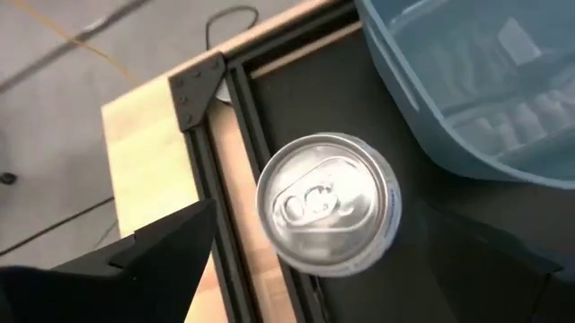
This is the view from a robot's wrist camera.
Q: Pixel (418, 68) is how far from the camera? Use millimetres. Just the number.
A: 231
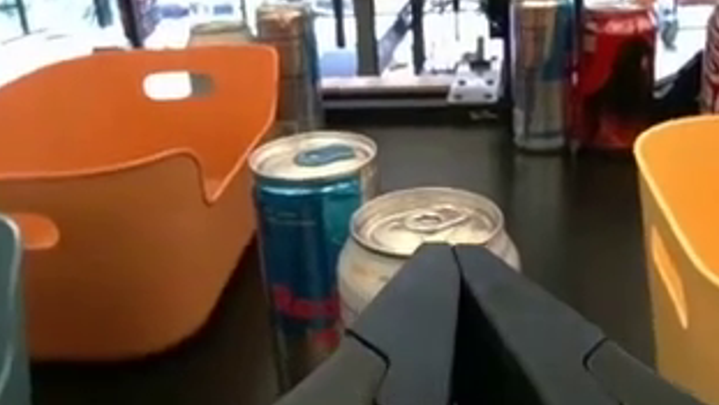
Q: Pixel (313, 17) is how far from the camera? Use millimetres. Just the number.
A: 653
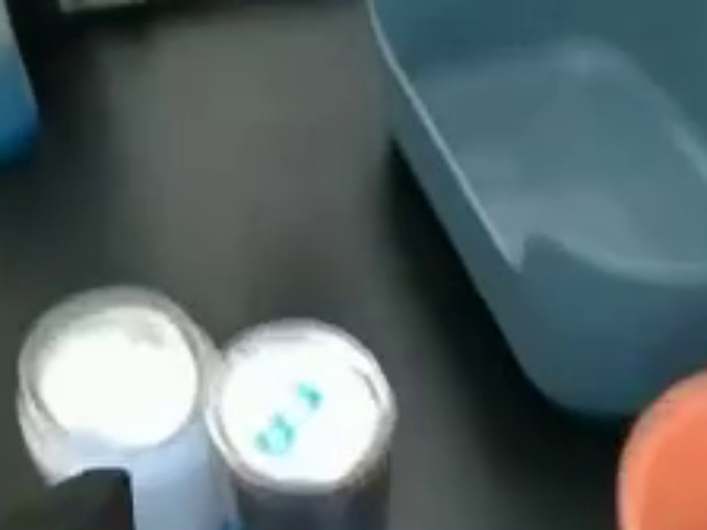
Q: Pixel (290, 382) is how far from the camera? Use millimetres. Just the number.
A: 295
